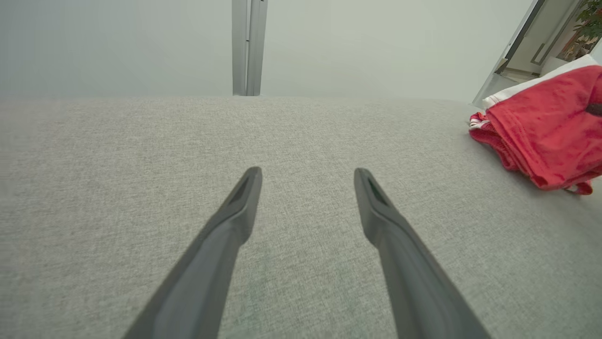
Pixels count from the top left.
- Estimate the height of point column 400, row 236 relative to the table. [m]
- 0.079 m
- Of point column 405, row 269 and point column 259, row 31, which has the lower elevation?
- Point column 259, row 31
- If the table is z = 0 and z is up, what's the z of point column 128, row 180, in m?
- 0.000 m
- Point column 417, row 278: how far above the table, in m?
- 0.080 m
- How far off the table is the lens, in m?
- 0.134 m
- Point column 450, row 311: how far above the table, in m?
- 0.082 m
